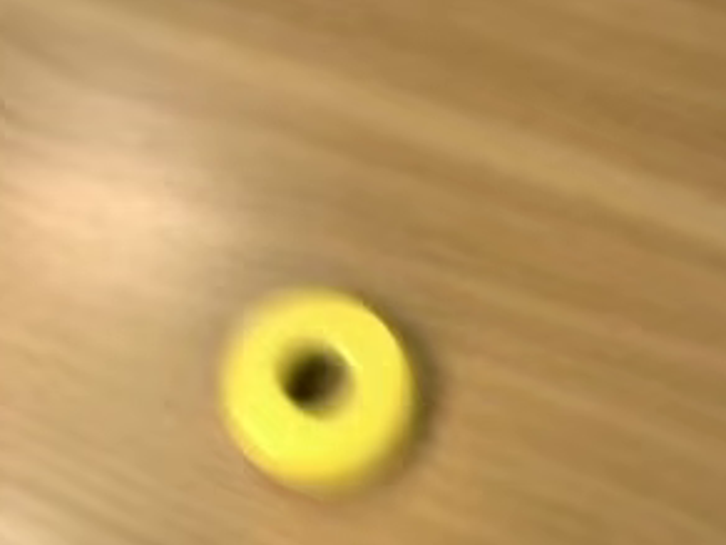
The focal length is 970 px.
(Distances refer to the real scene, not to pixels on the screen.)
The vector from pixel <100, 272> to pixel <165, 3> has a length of 8.4 centimeters.
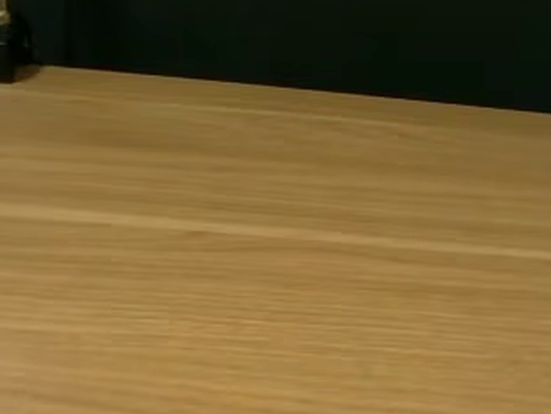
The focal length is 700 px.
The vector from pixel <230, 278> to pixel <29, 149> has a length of 19.2 centimeters.
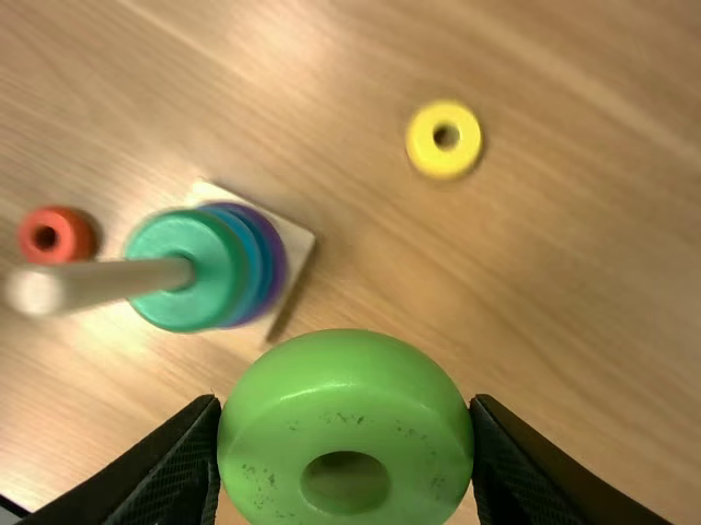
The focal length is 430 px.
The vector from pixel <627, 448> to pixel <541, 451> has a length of 30.4 centimeters.
